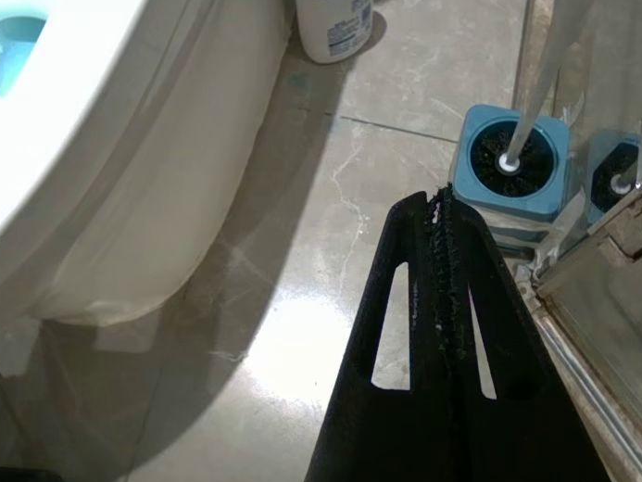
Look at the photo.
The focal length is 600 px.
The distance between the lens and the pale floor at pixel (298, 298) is 69.1 centimetres.
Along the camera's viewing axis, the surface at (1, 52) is 54.9 centimetres out.
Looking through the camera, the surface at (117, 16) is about 32.3 centimetres away.
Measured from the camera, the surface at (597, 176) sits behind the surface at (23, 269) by 9.8 centimetres.
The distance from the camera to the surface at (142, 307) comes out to 66.9 centimetres.
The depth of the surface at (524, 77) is 71.8 centimetres.
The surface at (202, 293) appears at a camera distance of 70.0 centimetres.
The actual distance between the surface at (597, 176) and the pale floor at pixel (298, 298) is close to 36.7 centimetres.
